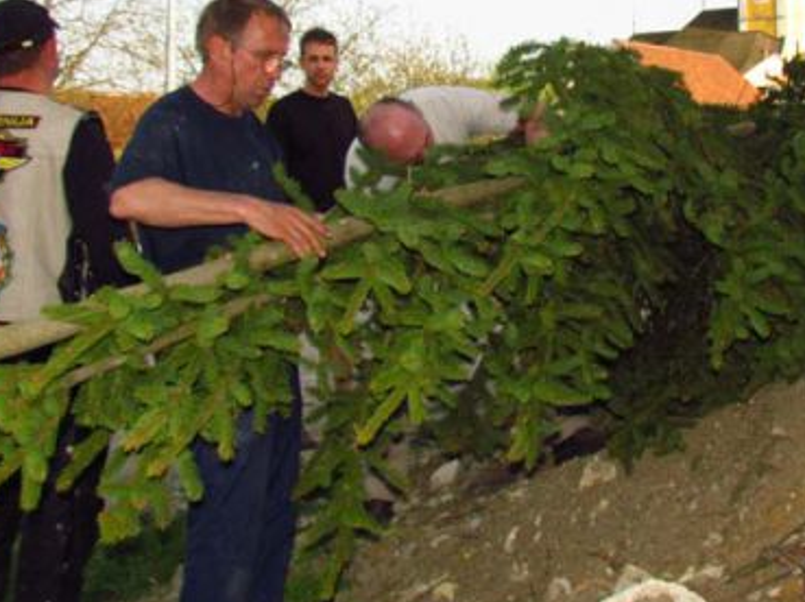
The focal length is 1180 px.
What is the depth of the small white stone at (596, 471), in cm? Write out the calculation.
Edge pixels: (577, 483), (620, 469)
Physical size ≈ 16.8 cm
Size in pixels = √((620 − 577)² + (483 − 469)²) = 45 px
Depth = focal length × physical size / size in pixels = 1180 × 16.8 / 45 = 440.5 cm
